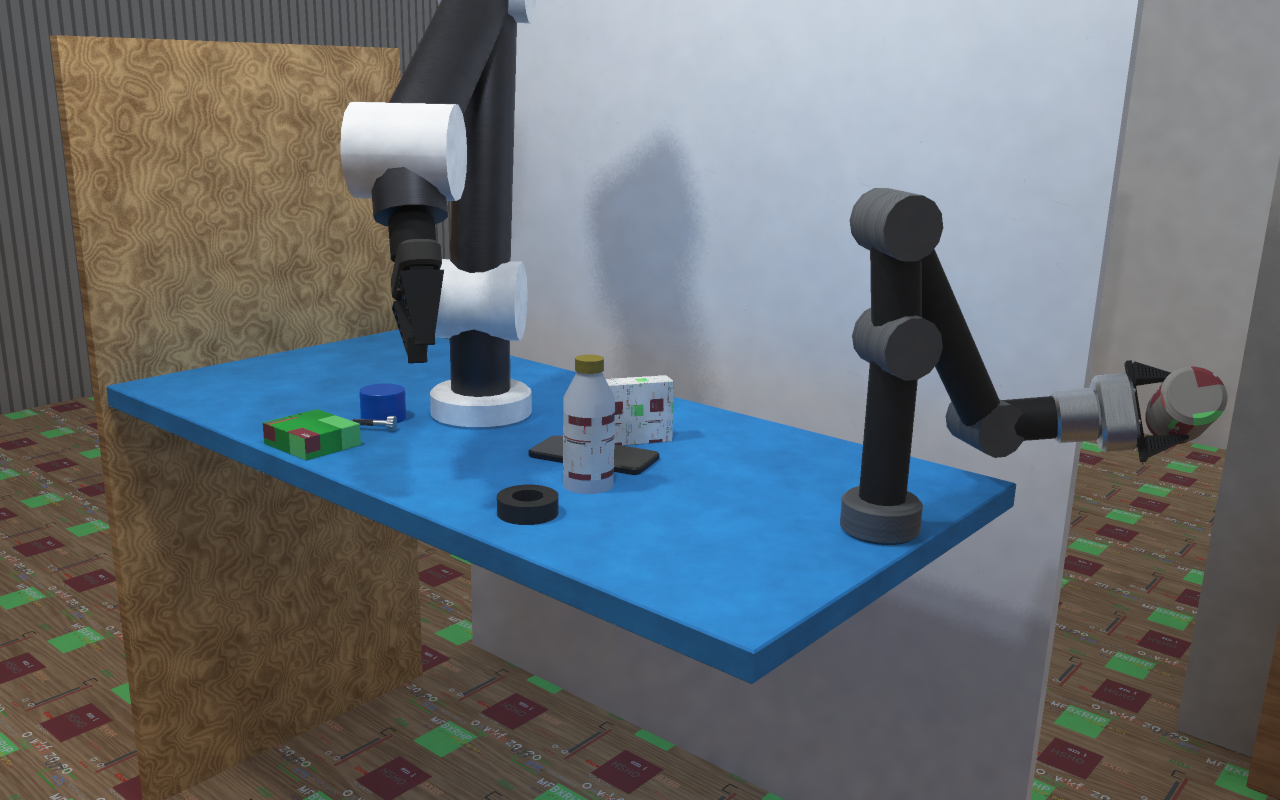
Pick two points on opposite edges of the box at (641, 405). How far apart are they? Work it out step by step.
Physical size ≈ 8.1 cm
Edge pixels: (639, 377), (645, 443)
Apparent size = sqrt((645 - 639)^2 + (443 - 377)^2) = 66 px
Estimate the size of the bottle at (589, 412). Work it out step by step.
Physical size ≈ 14.6 cm
Edge pixels: (589, 355), (589, 493)
Apparent size = 493 - 355 = 138 px
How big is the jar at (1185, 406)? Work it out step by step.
Physical size ≈ 7.8 cm
Edge pixels: (1165, 434), (1211, 372)
Apparent size = sqrt((1211 - 1165)^2 + (434 - 372)^2) = 77 px
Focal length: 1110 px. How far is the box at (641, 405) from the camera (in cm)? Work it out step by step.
Distance = focal length * physical size / apparent size = 1110 * 8.1 / 66 = 136.2 cm
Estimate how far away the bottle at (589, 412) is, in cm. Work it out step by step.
Distance = focal length * physical size / apparent size = 1110 * 14.6 / 138 = 117.4 cm
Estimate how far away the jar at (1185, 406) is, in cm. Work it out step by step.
Distance = focal length * physical size / apparent size = 1110 * 7.8 / 77 = 112.4 cm
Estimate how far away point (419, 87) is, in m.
1.155
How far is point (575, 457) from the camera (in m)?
1.165
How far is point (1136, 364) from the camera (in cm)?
117.3
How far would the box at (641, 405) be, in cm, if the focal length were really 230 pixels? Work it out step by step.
Distance = focal length * physical size / apparent size = 230 * 8.1 / 66 = 28.2 cm
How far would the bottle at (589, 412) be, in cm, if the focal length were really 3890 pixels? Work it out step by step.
Distance = focal length * physical size / apparent size = 3890 * 14.6 / 138 = 411.6 cm
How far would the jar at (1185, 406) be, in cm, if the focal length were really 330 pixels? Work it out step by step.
Distance = focal length * physical size / apparent size = 330 * 7.8 / 77 = 33.4 cm
